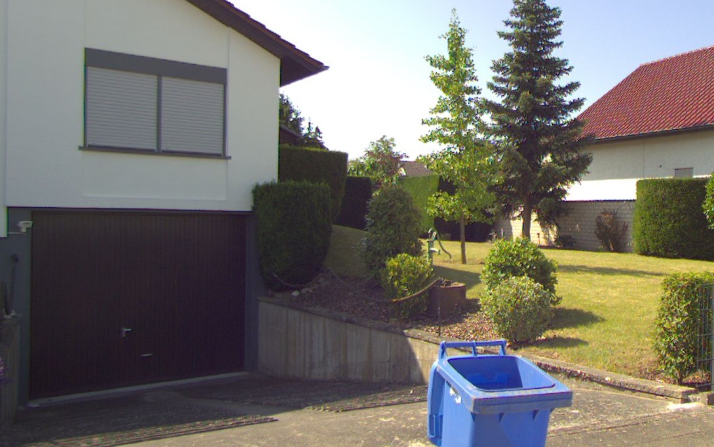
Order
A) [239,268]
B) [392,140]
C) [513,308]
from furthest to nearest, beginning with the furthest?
[392,140] → [239,268] → [513,308]

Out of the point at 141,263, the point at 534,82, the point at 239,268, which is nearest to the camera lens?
the point at 141,263

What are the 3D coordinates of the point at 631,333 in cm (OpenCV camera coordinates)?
(316, 122, 708)

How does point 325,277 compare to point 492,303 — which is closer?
point 492,303

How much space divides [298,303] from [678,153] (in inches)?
614

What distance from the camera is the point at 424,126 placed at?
45.3ft

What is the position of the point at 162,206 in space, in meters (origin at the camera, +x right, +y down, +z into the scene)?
(-3.54, -0.31, 12.51)

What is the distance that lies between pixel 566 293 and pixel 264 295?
233 inches

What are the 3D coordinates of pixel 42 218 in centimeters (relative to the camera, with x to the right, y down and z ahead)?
(-529, -8, 1183)

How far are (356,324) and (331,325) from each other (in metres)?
0.72

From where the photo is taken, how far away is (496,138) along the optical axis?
21309 mm

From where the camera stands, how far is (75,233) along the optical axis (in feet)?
39.5

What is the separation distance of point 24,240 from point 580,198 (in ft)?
53.0

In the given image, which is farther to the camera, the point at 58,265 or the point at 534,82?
the point at 534,82

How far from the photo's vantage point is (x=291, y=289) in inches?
501

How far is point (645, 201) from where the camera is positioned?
16.5 m

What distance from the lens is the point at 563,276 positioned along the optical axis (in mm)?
11217

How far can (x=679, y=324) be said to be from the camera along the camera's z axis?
562 centimetres

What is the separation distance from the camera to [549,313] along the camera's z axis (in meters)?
8.48

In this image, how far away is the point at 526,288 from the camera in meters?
7.27

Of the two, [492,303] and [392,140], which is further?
[392,140]

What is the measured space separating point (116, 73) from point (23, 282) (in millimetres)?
3747

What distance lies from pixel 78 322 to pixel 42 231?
5.35 ft
